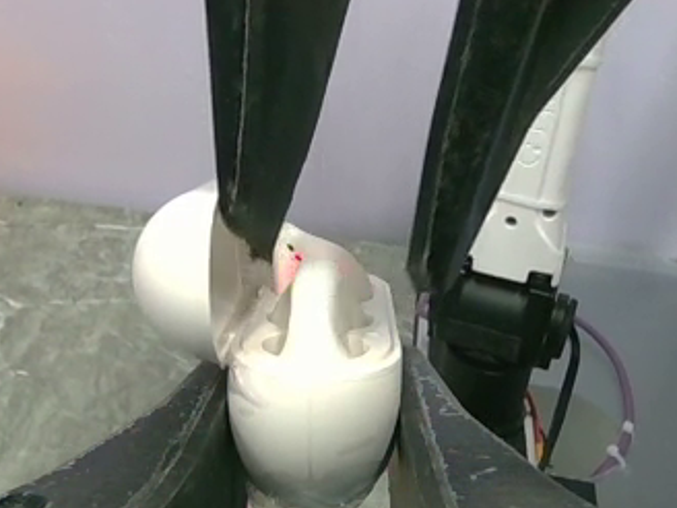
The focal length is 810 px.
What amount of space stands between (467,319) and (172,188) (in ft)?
1.474

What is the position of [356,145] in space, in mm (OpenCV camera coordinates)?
(18, -106, 795)

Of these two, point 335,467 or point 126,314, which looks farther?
point 126,314

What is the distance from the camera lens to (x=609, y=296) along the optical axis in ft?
2.427

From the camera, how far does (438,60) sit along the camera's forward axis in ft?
2.433

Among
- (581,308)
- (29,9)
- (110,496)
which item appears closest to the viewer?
(110,496)

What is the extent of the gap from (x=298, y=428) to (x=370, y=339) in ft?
0.055

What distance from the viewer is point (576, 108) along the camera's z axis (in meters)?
0.435

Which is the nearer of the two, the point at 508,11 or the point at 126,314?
the point at 508,11

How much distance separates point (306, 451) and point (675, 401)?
0.589m

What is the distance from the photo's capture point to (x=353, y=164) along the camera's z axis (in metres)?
0.804

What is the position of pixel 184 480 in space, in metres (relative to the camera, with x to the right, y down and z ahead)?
(-0.016, 0.024, 0.085)

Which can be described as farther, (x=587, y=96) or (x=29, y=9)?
(x=29, y=9)

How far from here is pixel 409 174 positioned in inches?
31.64

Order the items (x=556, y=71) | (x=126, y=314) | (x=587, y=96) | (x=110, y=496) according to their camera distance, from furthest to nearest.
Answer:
(x=126, y=314)
(x=587, y=96)
(x=556, y=71)
(x=110, y=496)

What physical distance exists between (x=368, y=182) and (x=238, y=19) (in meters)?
0.720

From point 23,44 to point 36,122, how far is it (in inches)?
3.15

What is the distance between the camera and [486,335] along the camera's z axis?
487 mm

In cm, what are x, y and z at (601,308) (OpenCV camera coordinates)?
(23.6, 4.9, 71.8)

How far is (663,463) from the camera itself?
1.820ft

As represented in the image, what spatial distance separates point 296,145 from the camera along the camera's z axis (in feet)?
0.380

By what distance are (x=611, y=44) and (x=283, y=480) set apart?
0.710 meters

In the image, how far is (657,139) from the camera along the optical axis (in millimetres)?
753
